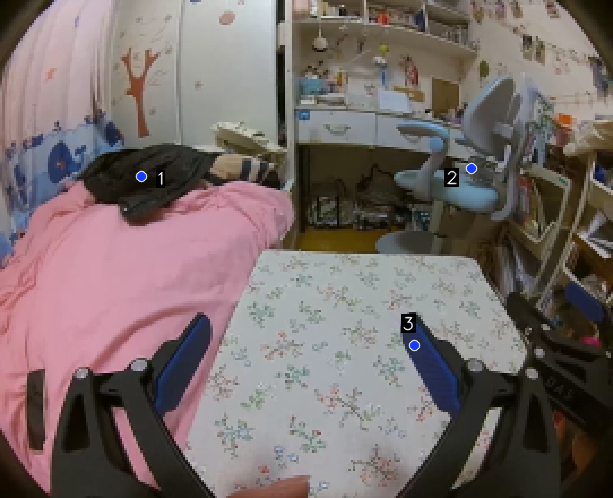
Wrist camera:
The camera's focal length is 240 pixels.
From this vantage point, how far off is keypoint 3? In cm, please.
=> 9.4 cm.
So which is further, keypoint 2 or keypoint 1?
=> Keypoint 1.
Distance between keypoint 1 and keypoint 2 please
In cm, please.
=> 112.1 cm.
